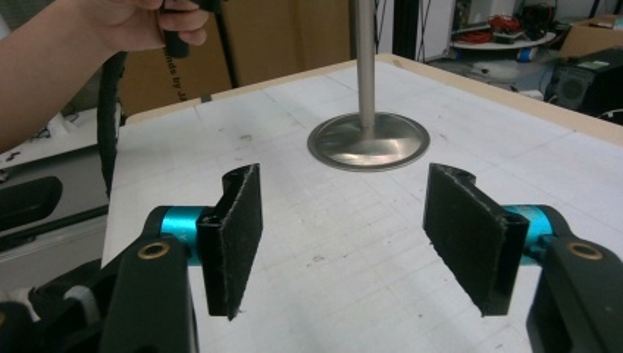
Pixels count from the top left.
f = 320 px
Under 50 cm from the camera, pixel (334,200)?
Answer:
yes
What's the range from the camera to pixel (25,47) (centimetres)?
Answer:
Estimated at 30.8 cm.
How far is pixel (52,108) from me, looking through this camera (centimetres)?
Answer:
Depth: 34.6 cm.
How far is pixel (526,86) from me, looking through this camera (centimetres)?
Answer:
Pixel (526,86) sits about 217.5 cm away.
Which has the larger distance to the camera, pixel (441,109) or pixel (440,299)?
Answer:
My answer is pixel (441,109).
